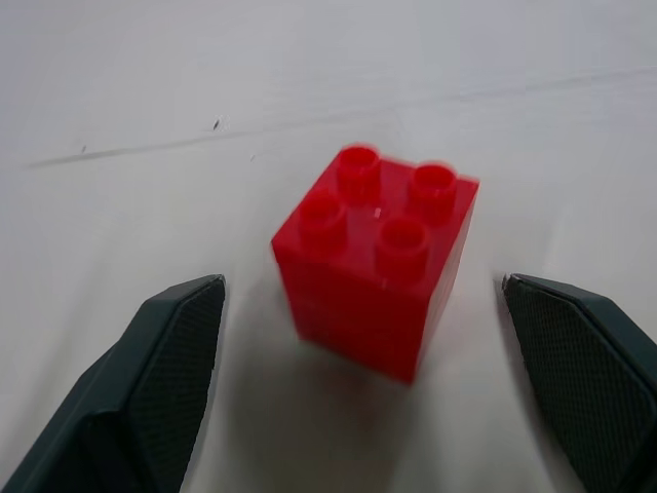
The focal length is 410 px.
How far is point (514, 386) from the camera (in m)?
0.09
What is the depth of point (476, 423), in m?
0.08
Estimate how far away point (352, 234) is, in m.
0.07
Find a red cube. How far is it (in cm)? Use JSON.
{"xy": [368, 249], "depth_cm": 7.2}
